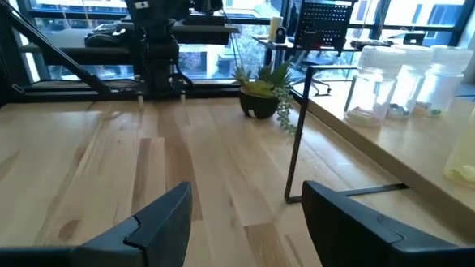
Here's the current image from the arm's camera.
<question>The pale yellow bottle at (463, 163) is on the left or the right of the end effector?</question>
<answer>Right</answer>
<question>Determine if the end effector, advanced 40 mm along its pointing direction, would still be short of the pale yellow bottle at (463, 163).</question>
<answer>Yep</answer>
